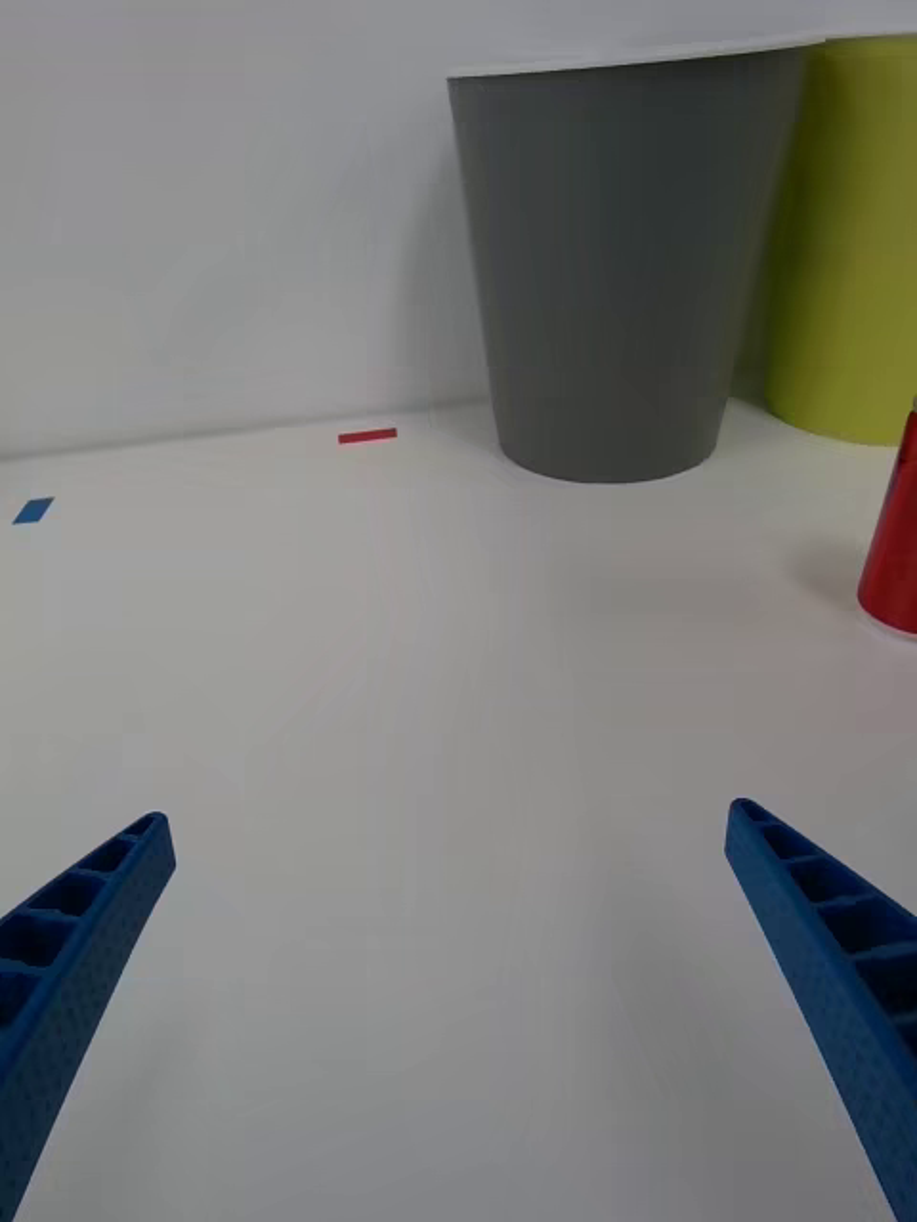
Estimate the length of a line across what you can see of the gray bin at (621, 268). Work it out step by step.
Real size ≈ 22.8 cm
Edge pixels: (625, 64), (661, 477)
Size in pixels = sqrt((661 - 625)^2 + (477 - 64)^2) = 415 px
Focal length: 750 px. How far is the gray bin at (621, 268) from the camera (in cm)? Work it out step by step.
Depth = focal length * real size / size in pixels = 750 * 22.8 / 415 = 41.2 cm
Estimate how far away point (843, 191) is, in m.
0.441
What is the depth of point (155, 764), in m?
0.313
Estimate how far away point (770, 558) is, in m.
0.407
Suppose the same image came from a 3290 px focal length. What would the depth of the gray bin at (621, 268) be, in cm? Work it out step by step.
Depth = focal length * real size / size in pixels = 3290 * 22.8 / 415 = 180.8 cm
